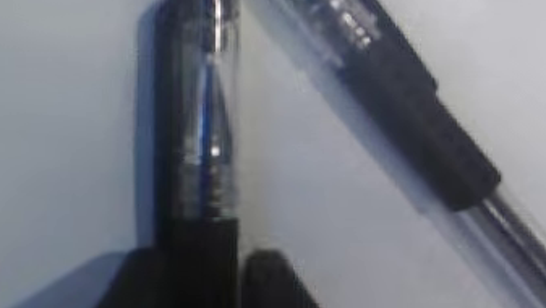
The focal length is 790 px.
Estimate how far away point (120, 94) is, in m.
0.124
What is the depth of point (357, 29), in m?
0.124
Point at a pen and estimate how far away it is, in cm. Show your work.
Position in the image: (198, 17)
Endpoints: (158, 242), (236, 243)
Apparent size = √((236 − 158)² + (243 − 242)²) = 78 px
True size ≈ 1.2 cm
Distance = focal length × true size ÷ apparent size = 790 × 1.2 ÷ 78 = 12.2 cm
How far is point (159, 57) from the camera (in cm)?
12.3
